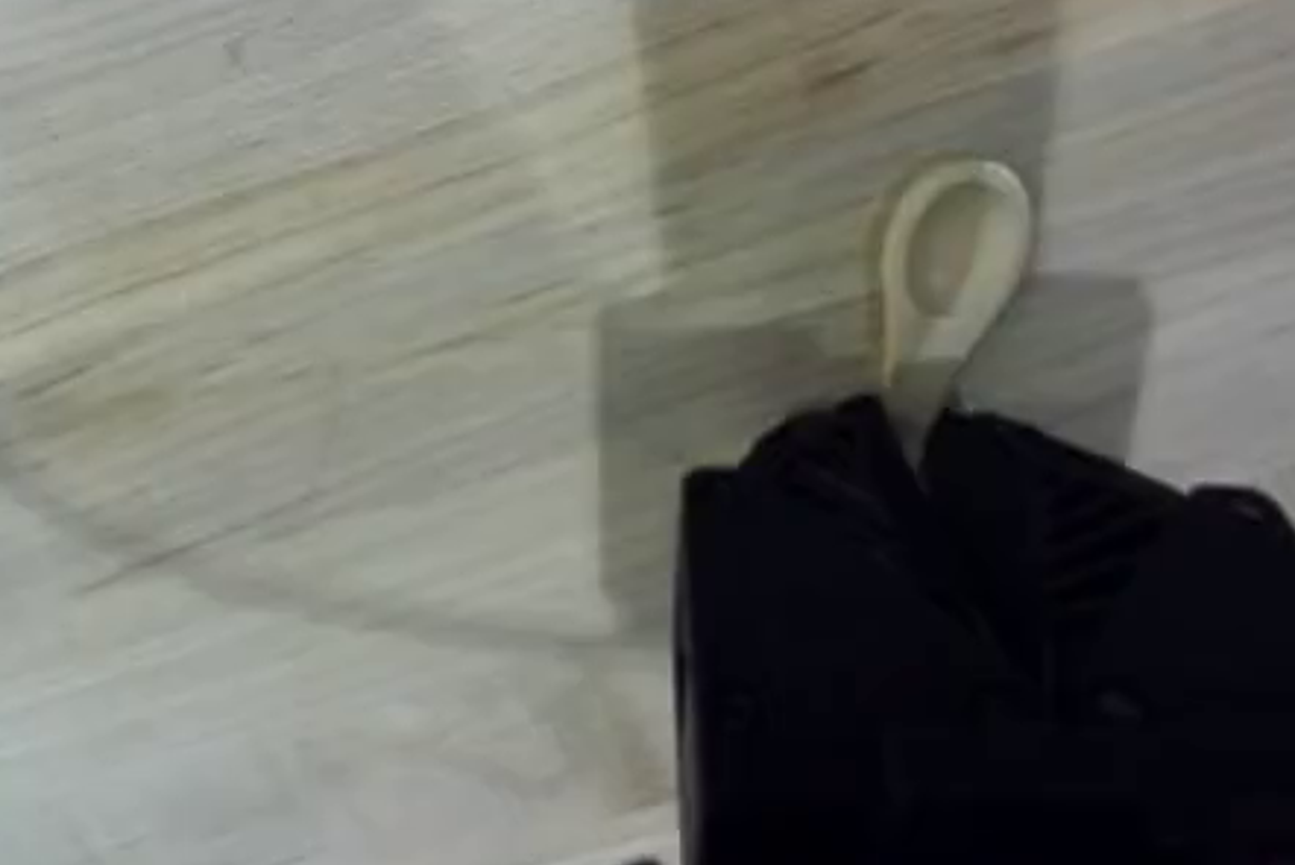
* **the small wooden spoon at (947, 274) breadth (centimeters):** 2.7
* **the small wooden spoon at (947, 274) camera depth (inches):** 7.7
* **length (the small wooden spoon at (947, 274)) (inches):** 1.7
